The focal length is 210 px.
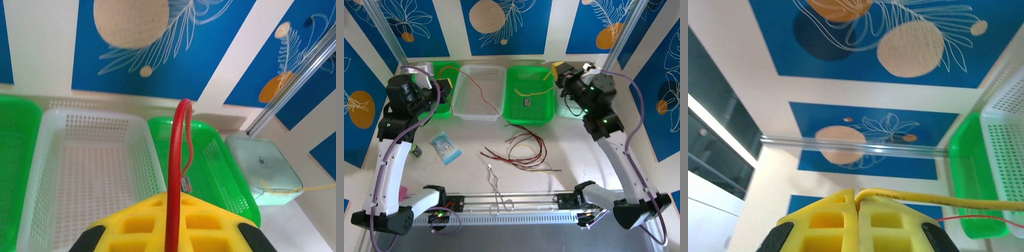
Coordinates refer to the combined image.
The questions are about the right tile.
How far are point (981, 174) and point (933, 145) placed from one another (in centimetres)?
22.0

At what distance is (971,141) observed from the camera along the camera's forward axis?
81.1 centimetres

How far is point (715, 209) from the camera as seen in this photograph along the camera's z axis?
2232 millimetres

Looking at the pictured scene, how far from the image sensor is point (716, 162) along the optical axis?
8.295ft

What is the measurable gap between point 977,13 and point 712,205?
274.4 centimetres

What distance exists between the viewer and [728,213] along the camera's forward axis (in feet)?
8.049

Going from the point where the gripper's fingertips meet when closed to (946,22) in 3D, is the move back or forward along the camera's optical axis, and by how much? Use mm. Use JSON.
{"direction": "forward", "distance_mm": 370}

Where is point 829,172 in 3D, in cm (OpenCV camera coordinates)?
(-11.2, 20.2, 90.9)

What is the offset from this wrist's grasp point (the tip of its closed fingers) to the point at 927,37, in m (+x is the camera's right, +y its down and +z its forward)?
(0.174, -0.248, 0.405)

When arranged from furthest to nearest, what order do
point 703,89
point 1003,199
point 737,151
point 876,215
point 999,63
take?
point 703,89, point 737,151, point 999,63, point 1003,199, point 876,215

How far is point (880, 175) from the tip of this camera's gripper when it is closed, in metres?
0.834

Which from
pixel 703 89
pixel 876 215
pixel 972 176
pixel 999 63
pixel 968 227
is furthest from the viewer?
pixel 703 89

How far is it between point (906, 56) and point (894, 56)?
0.032 meters

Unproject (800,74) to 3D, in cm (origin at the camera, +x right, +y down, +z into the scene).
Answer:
(-16.7, -15.9, 63.4)

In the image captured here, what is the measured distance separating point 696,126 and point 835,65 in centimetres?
280.8

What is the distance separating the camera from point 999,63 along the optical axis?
539mm

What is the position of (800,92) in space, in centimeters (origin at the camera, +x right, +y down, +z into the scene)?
(-18.7, -11.6, 70.4)

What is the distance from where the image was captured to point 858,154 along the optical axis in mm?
955

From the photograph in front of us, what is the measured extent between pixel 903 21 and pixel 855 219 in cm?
49.9

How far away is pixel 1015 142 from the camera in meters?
0.561

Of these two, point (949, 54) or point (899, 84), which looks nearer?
point (949, 54)

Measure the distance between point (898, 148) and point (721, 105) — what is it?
8.702ft

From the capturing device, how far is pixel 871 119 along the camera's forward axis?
797mm

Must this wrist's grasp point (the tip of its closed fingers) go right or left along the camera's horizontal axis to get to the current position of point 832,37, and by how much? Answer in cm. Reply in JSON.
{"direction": "left", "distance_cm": 5.8}

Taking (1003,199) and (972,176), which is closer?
(1003,199)

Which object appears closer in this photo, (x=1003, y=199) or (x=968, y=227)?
(x=1003, y=199)

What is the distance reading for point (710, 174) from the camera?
2396mm
